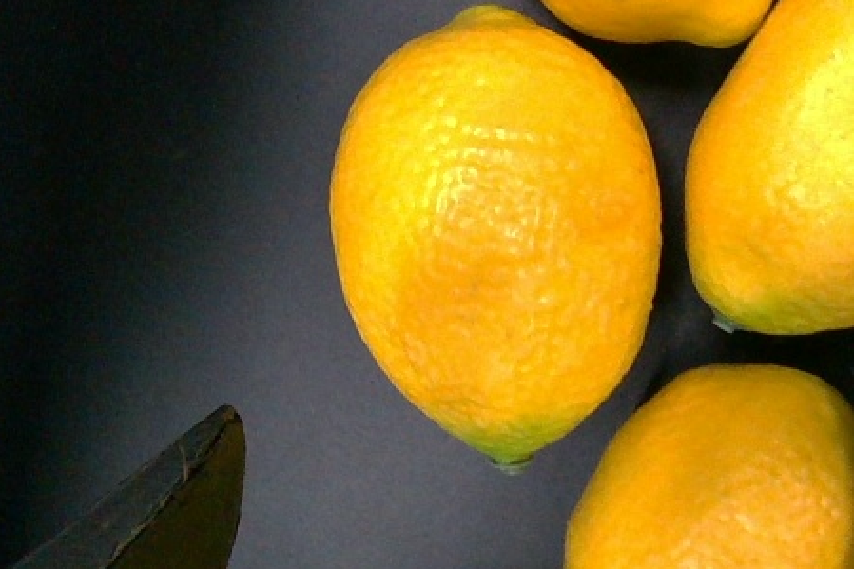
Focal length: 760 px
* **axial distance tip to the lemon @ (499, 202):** 3.6 centimeters
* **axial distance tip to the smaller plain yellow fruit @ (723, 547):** 1.3 centimeters
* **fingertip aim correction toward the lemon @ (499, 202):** 0.7 centimeters to the left, 1.7 centimeters up
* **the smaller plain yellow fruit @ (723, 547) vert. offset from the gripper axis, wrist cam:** 3.7 centimeters down
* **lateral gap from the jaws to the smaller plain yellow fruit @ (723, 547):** 3.2 centimeters to the right
